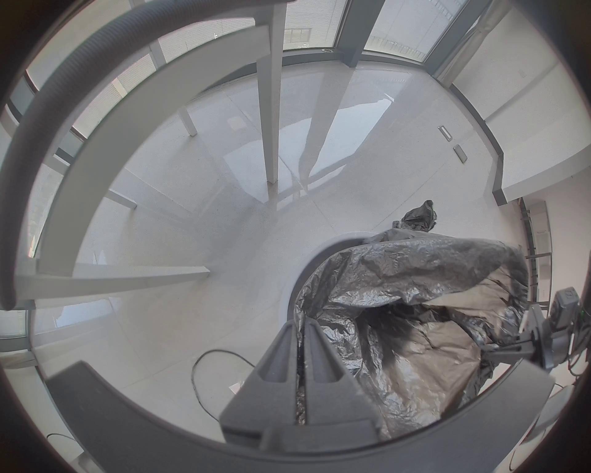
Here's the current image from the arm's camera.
| the point at (159, 162) distance to camera (m) | 0.424 |
| the point at (329, 101) depth value (m) | 0.558 |
| d(the point at (347, 110), the point at (326, 164)) (m) | 0.344 |
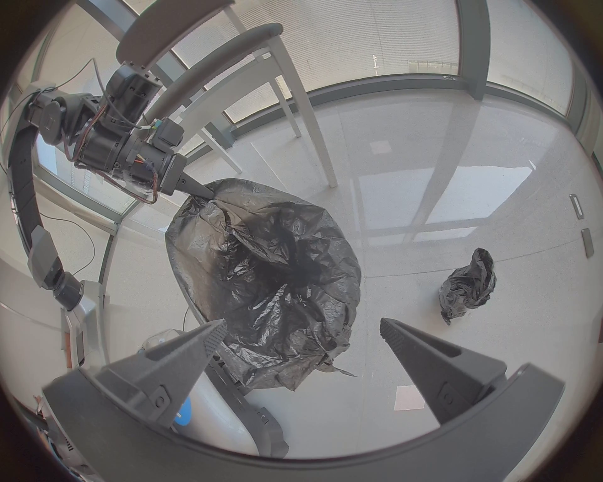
| the point at (300, 96) distance to camera (m) | 0.250 |
| the point at (408, 217) depth value (m) | 0.385 |
| d(the point at (355, 351), the point at (364, 382)) (m) | 0.081 |
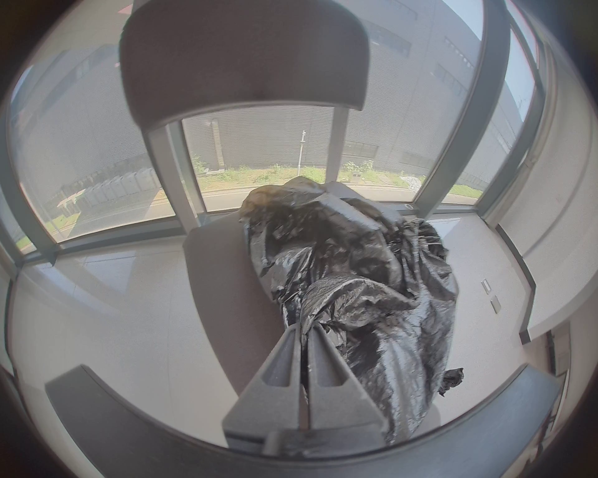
| the point at (422, 172) distance to camera (m) | 0.884 |
| the point at (346, 169) depth value (m) | 0.776 |
| d(the point at (236, 322), the point at (346, 169)) (m) | 0.830 |
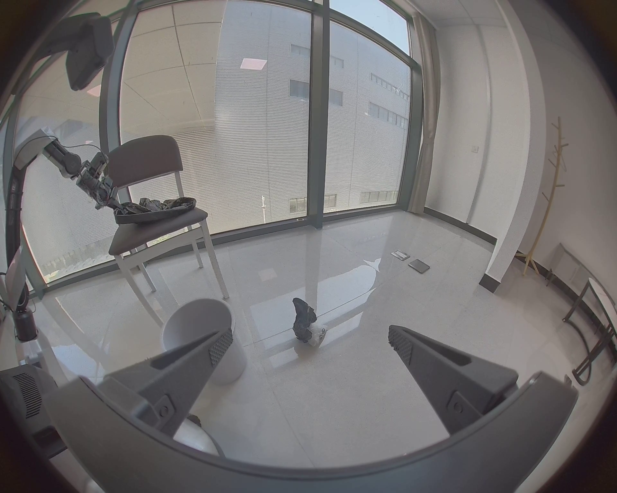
| the point at (236, 147) distance to camera (m) | 1.039 |
| the point at (405, 125) depth value (m) | 1.664 |
| d(the point at (409, 145), the point at (303, 133)) (m) | 1.555 |
